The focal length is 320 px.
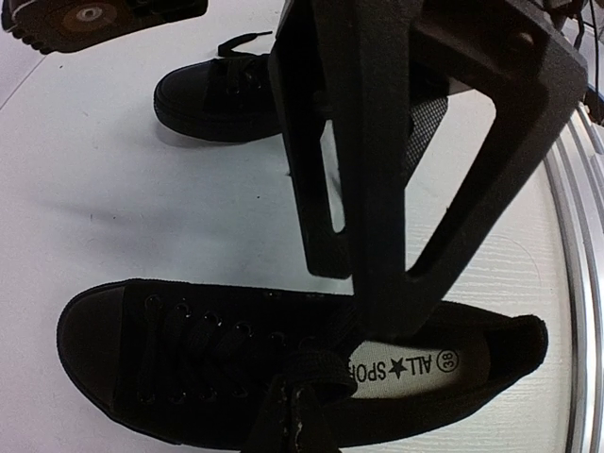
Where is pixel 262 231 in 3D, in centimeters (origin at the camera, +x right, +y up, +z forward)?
(-2.0, -0.7, 21.0)

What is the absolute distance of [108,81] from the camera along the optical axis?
0.318m

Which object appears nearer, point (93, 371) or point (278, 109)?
point (278, 109)

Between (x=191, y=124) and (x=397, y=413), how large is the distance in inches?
8.86

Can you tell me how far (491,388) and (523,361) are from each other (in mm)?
18

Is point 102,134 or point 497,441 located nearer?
point 497,441

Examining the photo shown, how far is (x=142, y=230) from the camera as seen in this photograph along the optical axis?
0.216 metres

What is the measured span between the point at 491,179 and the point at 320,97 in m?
0.061

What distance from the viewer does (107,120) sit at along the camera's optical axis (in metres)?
0.281

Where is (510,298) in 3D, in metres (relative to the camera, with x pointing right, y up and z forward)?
(0.143, -0.052, 0.176)

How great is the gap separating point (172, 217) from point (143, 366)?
11.6 cm

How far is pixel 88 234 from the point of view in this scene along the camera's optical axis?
217 millimetres

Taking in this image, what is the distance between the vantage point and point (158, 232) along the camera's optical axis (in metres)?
0.214

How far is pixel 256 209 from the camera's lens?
0.219 m

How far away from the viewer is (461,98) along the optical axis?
267 mm

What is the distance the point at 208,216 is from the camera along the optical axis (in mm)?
218

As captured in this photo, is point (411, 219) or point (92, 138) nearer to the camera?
point (411, 219)
